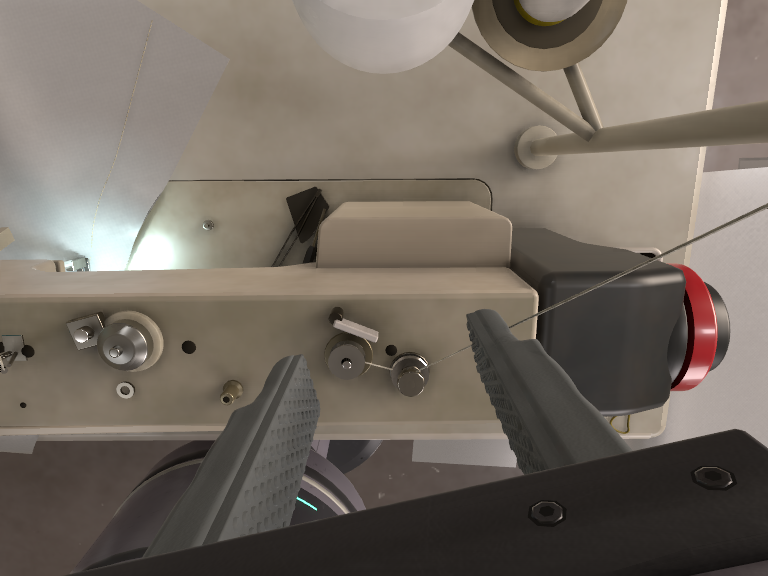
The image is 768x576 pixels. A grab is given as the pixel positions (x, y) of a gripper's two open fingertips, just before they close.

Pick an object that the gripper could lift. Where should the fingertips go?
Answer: [[101, 389], [136, 285]]

